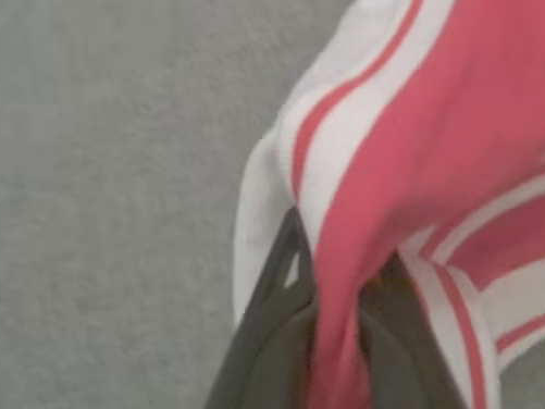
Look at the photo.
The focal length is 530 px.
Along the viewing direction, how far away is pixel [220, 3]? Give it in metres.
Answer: ~0.197 metres
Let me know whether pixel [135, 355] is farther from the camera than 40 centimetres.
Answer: Nope
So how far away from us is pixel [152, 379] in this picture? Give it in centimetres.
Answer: ~16.9 centimetres
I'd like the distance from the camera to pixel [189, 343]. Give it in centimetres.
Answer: ~17.0 centimetres
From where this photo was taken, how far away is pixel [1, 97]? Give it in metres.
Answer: ~0.192 metres
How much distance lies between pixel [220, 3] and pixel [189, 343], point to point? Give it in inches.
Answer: ~4.7 inches
